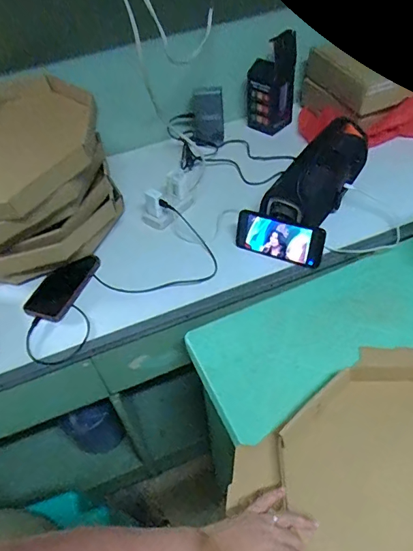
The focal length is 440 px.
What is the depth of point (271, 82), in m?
1.01
